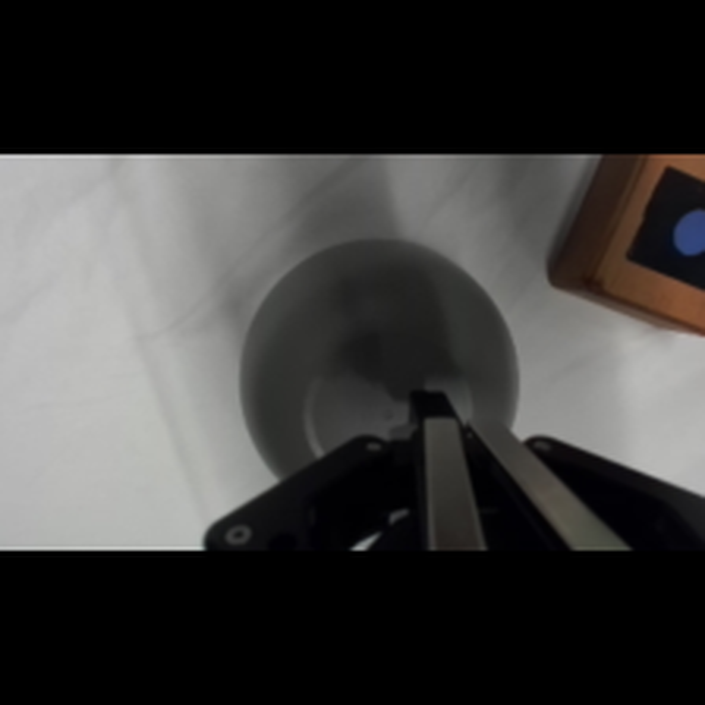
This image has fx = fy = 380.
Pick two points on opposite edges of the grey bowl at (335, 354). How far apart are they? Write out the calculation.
Physical size ~ 15.3 cm
Opposite edges: (243, 378), (497, 318)
Size in the image = sqrt((497 - 243)**2 + (378 - 318)**2) = 261 px
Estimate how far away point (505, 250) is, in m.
0.239
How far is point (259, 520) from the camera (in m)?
0.086
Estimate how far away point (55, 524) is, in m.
0.267
